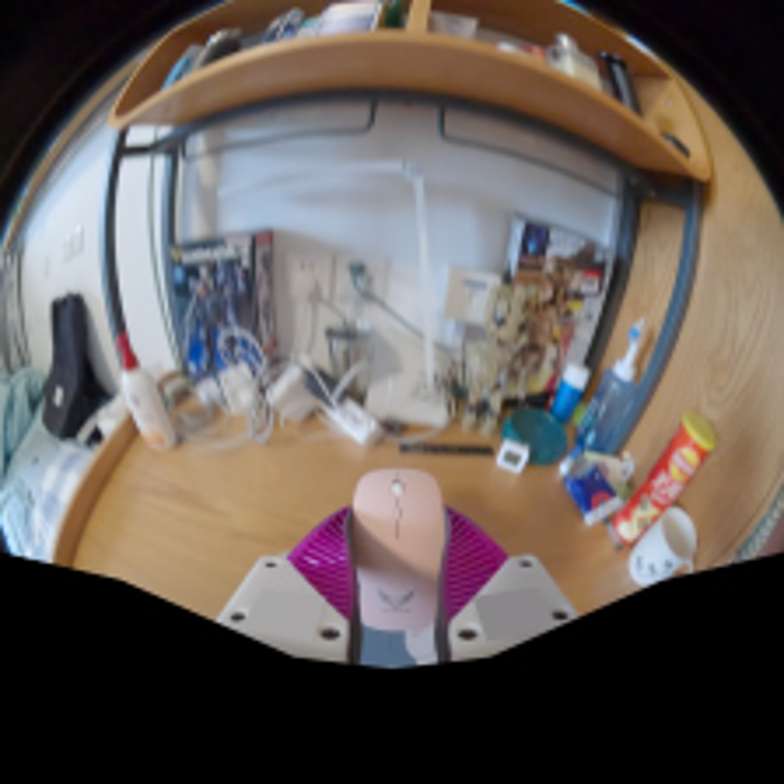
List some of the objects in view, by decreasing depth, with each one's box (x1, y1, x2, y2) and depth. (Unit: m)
blue bottle with white cap: [550, 364, 588, 424]; 0.498 m
white power strip: [322, 399, 382, 444]; 0.482 m
small white digital thermometer: [497, 441, 528, 472]; 0.457 m
clear blue bottle: [574, 318, 644, 455]; 0.423 m
blue snack package: [564, 466, 623, 525]; 0.380 m
white bottle with red cap: [116, 332, 178, 452]; 0.344 m

